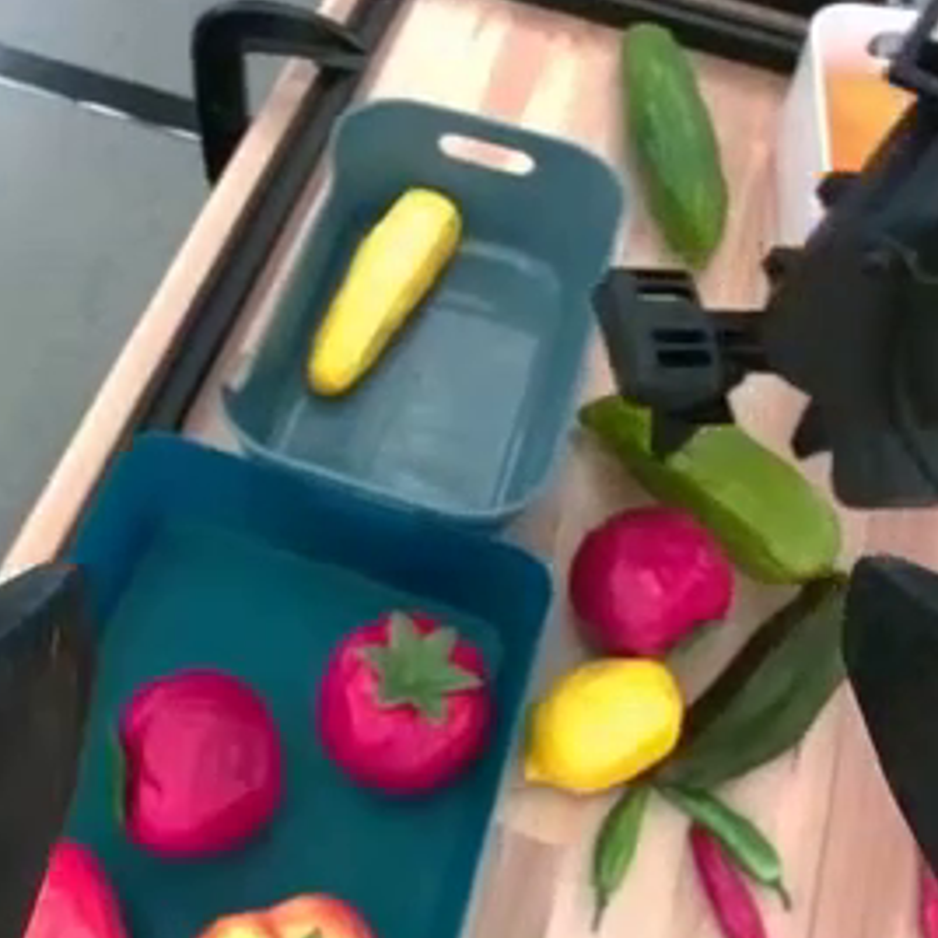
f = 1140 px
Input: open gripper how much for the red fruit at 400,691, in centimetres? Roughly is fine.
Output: 6 centimetres
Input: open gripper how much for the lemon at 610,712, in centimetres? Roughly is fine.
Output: 6 centimetres
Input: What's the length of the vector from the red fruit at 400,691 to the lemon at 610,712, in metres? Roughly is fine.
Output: 0.09 metres
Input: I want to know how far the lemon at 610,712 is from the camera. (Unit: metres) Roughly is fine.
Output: 0.44 metres
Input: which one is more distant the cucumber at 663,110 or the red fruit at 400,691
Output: The cucumber
